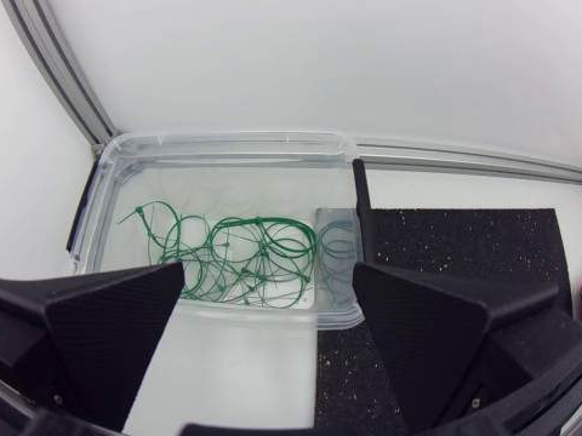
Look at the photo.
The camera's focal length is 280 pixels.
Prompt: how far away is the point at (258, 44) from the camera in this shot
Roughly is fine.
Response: around 29 centimetres

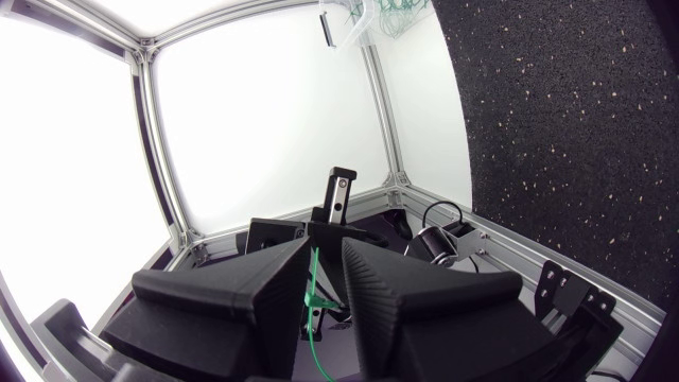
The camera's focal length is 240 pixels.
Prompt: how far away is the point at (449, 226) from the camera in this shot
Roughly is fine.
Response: around 46 centimetres

